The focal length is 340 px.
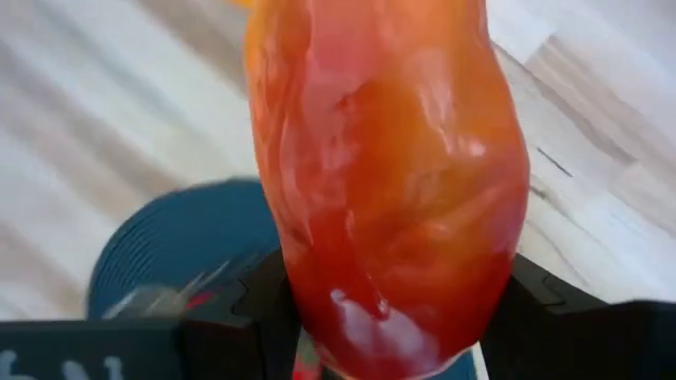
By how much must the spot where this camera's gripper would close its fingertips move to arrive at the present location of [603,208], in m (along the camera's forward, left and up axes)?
(0.105, -0.154, 0.008)

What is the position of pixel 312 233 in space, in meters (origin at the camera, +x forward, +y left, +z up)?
(0.068, 0.006, -0.008)

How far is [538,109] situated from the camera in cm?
20.9

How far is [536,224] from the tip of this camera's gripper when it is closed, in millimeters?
165

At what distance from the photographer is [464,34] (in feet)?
0.20

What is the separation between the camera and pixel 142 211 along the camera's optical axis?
0.975 ft

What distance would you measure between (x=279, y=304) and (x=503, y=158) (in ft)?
0.18

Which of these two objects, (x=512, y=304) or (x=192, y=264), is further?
(x=192, y=264)

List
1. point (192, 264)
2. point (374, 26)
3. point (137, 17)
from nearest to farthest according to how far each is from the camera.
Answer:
point (374, 26) < point (137, 17) < point (192, 264)

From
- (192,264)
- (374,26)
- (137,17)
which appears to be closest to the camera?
(374,26)

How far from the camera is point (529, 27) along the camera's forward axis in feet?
0.66

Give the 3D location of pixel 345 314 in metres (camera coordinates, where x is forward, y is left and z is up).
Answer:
(0.070, -0.001, -0.025)

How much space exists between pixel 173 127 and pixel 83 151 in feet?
0.32

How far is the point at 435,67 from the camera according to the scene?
0.06 m

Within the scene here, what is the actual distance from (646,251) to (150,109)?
0.37 meters

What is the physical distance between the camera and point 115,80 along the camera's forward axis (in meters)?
0.27

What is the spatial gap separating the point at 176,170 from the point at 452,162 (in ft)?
0.88

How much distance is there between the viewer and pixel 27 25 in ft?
0.92

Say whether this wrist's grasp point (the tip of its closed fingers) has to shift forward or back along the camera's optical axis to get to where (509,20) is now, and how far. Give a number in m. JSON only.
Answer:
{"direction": "forward", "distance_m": 0.093}

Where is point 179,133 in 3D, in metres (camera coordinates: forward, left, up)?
(0.272, 0.132, 0.047)

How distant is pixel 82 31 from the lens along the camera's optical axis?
10.65 inches

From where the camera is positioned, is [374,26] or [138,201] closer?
[374,26]

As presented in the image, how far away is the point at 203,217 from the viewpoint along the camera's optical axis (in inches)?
11.14

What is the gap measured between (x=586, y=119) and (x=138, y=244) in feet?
1.18

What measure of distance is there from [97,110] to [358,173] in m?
0.31

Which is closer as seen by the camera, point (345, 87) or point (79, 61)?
point (345, 87)

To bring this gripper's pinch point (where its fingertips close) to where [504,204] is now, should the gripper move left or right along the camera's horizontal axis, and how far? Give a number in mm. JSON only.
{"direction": "right", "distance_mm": 21}
